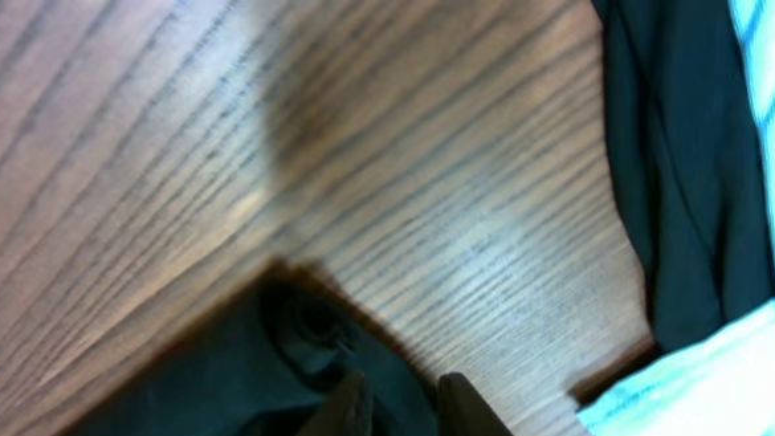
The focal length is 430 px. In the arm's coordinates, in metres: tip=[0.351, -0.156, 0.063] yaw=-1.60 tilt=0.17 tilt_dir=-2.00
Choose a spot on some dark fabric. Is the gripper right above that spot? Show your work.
Dark fabric: pixel (681, 133)
Going straight down, the gripper lands at: (373, 243)
Error right in the picture: about 0.097 m
Error up in the picture: about 0.041 m
Picture right, in the arm's axes = (cos(yaw), sin(yaw)) = (cos(-1.60), sin(-1.60)) = (-0.029, -1.000)
Picture up, in the arm's axes = (-sin(yaw), cos(yaw)) = (1.000, -0.029)
Move = error right * picture right + error up * picture up = 0.097 * (-0.029, -1.000) + 0.041 * (1.000, -0.029) = (0.038, -0.098) m
New position = tip + move = (0.351, -0.156) + (0.038, -0.098) = (0.389, -0.254) m
Distance to move = sqrt(0.038^2 + (-0.098)^2) = 0.105 m
Lined up (within 0.02 m)? 0.105 >= 0.02, so no
